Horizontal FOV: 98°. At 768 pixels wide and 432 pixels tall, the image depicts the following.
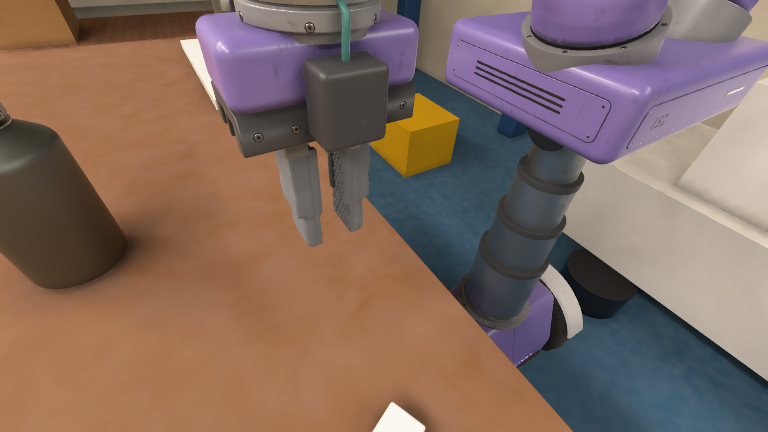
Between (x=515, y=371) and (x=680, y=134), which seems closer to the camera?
(x=515, y=371)

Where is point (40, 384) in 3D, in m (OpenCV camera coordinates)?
(-0.274, 0.134, 0.269)

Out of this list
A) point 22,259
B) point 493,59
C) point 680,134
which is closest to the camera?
point 22,259

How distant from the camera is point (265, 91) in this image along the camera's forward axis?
0.140 m

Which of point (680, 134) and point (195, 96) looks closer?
point (195, 96)

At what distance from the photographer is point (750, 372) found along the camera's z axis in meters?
1.210

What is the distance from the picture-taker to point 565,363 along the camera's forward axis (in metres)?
1.201

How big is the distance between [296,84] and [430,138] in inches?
71.75

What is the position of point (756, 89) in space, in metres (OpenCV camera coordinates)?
(0.977, -0.332, 0.885)

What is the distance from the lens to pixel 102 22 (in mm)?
2027

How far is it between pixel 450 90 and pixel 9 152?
308.3cm

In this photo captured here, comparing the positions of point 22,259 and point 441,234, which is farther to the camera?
point 441,234

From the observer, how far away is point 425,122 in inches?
73.85

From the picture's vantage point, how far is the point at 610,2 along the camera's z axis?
33.3 cm

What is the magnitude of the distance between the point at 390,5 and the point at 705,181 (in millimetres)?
3108

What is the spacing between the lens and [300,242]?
39.5 centimetres

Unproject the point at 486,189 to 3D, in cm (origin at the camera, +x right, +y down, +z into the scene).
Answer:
(59.1, -15.3, 194.4)

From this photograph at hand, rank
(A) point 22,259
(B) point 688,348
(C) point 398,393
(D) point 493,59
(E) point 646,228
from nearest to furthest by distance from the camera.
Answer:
(C) point 398,393 < (A) point 22,259 < (D) point 493,59 < (E) point 646,228 < (B) point 688,348

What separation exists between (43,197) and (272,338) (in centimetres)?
22.2

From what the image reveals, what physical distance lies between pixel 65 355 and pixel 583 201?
1483 mm

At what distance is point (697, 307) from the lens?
1100 mm

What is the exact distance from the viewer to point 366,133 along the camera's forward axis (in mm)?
155

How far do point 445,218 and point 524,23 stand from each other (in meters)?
1.341
